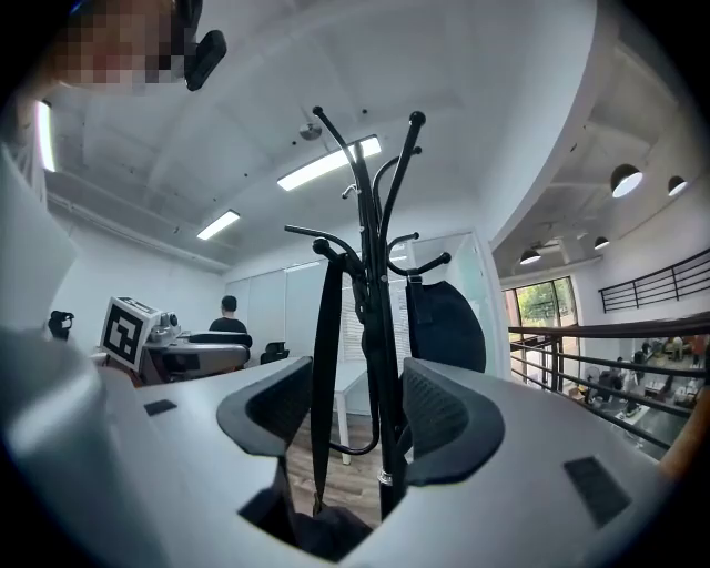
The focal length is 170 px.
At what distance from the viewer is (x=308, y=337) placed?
8.386ft

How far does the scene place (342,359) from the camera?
2313 millimetres

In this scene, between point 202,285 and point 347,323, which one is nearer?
point 347,323

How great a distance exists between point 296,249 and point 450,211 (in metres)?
2.745

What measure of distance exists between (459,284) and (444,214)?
1.107 metres

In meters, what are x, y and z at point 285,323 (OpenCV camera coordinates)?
(-1.250, 0.769, 2.767)

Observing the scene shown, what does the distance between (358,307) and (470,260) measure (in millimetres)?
2564

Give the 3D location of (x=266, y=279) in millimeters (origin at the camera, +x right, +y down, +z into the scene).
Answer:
(-1832, -15, 3174)

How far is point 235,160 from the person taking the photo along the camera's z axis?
201.0 cm

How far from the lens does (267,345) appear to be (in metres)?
2.141

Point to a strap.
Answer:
(323, 365)

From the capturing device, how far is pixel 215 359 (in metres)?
0.144

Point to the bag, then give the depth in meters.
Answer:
(447, 323), 0.212 meters

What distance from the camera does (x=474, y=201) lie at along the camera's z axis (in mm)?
2123

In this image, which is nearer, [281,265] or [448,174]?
[448,174]

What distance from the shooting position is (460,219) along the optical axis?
7.115 ft

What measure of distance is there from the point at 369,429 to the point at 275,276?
294.8 centimetres

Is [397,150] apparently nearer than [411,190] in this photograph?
Yes

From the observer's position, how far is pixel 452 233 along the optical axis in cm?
216.3
